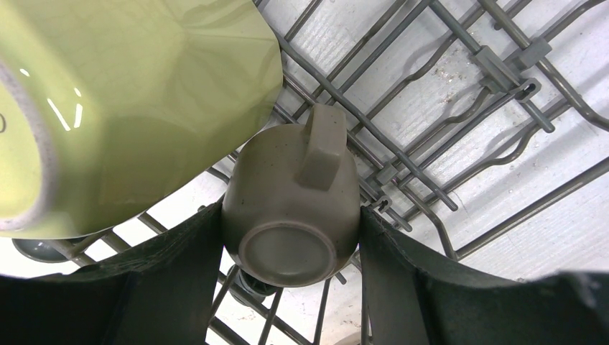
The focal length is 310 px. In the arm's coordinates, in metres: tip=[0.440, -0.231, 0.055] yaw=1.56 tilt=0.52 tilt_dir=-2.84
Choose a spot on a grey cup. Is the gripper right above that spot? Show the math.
Grey cup: pixel (287, 194)
Going straight down, the gripper lands at: (292, 211)
Error right in the image ≈ 0.005 m
Error up in the image ≈ 0.024 m
Image right, in the arm's axes = (cos(yaw), sin(yaw)) = (cos(1.56), sin(1.56)) = (0.011, 1.000)
Image up, in the arm's axes = (-sin(yaw), cos(yaw)) = (-1.000, 0.011)
Move = error right * image right + error up * image up = 0.005 * (0.011, 1.000) + 0.024 * (-1.000, 0.011) = (-0.024, 0.005) m
Target = tip + move = (0.440, -0.231) + (-0.024, 0.005) = (0.416, -0.226) m
Length of the move = sqrt((-0.024)^2 + 0.005^2) = 0.025 m
Lined up (within 0.02 m)? 0.025 >= 0.02, so no
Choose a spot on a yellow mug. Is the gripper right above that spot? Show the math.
Yellow mug: pixel (129, 108)
Going straight down, the gripper lands at: (292, 211)
Error right in the image ≈ -0.023 m
Error up in the image ≈ 0.061 m
Image right, in the arm's axes = (cos(yaw), sin(yaw)) = (cos(1.56), sin(1.56)) = (0.011, 1.000)
Image up, in the arm's axes = (-sin(yaw), cos(yaw)) = (-1.000, 0.011)
Move = error right * image right + error up * image up = -0.023 * (0.011, 1.000) + 0.061 * (-1.000, 0.011) = (-0.061, -0.022) m
Target = tip + move = (0.440, -0.231) + (-0.061, -0.022) = (0.379, -0.253) m
Length of the move = sqrt((-0.061)^2 + (-0.022)^2) = 0.065 m
Lined up (within 0.02 m)? 0.065 >= 0.02, so no
